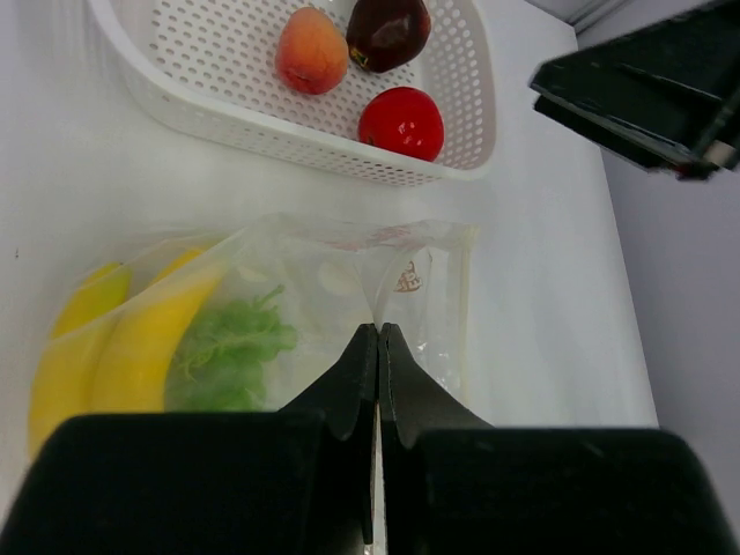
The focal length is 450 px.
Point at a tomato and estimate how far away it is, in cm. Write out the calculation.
Position in the image: (401, 120)
Edge pixels: (365, 108), (443, 131)
Span in pixels = sqrt((443 - 365)^2 + (131 - 108)^2) = 81 px
True span: about 7.4 cm
Depth = focal length * true span / span in pixels = 450 * 7.4 / 81 = 41.1 cm
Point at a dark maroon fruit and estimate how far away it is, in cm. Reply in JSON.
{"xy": [389, 29], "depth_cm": 41.9}
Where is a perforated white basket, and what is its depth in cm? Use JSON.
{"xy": [197, 57], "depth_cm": 37.1}
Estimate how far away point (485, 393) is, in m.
0.478
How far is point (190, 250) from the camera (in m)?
0.325
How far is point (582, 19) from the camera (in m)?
0.760
